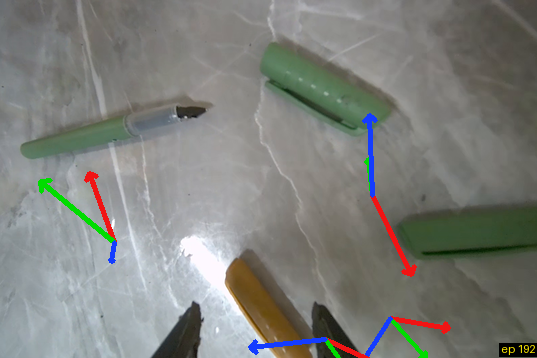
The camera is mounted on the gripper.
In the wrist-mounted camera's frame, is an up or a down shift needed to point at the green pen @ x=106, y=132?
Shift up, then it points at the green pen @ x=106, y=132.
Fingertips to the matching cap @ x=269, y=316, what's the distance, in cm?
approx 1.9 cm
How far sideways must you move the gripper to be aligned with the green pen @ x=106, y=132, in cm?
I'd say 7.9 cm to the left.
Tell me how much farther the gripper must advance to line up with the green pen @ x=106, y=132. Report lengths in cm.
6.3 cm in the pointing direction.
